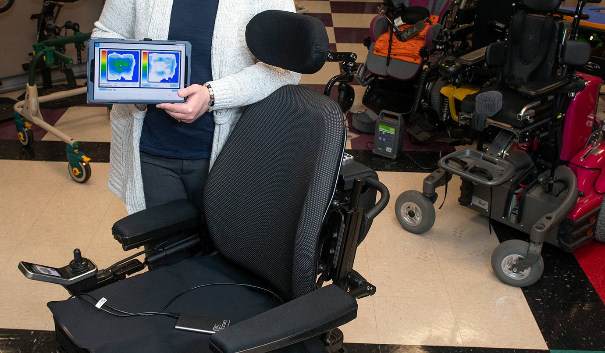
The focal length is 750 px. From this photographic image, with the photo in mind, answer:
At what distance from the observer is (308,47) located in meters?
1.55

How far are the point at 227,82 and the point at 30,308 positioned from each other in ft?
4.54

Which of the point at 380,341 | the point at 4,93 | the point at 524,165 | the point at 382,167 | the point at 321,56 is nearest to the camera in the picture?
the point at 321,56

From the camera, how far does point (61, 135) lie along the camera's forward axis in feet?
12.1

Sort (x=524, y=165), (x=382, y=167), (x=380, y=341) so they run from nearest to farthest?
(x=380, y=341)
(x=524, y=165)
(x=382, y=167)

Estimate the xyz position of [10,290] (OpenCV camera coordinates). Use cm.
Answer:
(-106, 41, 271)

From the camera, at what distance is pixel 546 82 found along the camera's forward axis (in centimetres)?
296

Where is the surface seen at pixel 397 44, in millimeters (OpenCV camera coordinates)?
(499, -693, 3915)

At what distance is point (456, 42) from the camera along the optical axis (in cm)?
457

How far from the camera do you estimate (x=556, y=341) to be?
2604 millimetres

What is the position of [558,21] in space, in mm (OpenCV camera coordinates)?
(1028, -624, 3021)

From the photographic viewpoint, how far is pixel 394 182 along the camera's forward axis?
12.1ft

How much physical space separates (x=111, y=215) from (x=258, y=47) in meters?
1.85

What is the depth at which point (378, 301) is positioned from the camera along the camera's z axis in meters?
2.74

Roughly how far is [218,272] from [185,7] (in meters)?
0.64

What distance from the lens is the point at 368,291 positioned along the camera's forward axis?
1.71 meters

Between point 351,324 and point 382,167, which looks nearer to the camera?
point 351,324

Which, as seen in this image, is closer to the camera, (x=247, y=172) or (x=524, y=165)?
(x=247, y=172)

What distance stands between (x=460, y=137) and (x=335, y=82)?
850mm

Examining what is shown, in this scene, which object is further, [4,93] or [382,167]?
[4,93]

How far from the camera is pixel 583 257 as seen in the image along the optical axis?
10.3 ft

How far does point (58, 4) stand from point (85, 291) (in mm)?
3381

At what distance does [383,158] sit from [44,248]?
178cm
